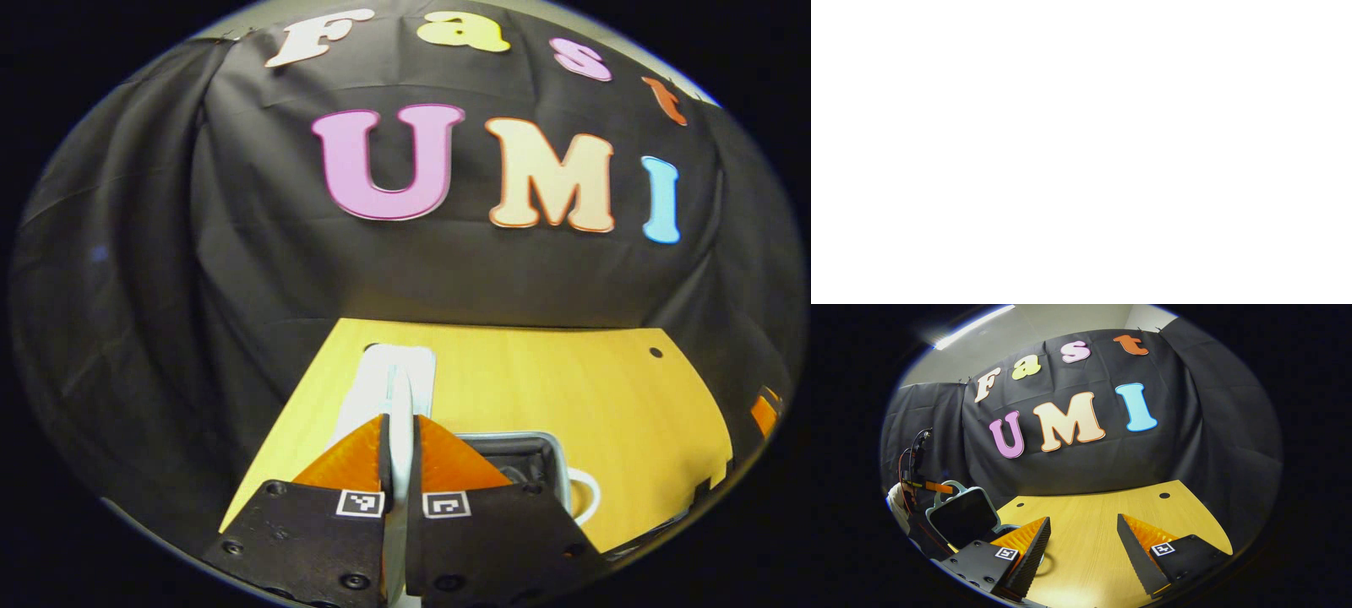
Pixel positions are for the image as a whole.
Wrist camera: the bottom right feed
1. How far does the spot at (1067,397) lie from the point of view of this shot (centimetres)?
Approx. 69.6 centimetres.
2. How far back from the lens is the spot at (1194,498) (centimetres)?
Approx. 45.7 centimetres.
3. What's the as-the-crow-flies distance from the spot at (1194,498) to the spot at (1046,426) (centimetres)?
Approx. 90.8 centimetres.
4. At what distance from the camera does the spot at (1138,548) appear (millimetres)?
Approx. 77 millimetres.
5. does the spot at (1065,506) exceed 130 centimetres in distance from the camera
No.
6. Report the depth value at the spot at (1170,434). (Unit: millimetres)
Approx. 629 millimetres.
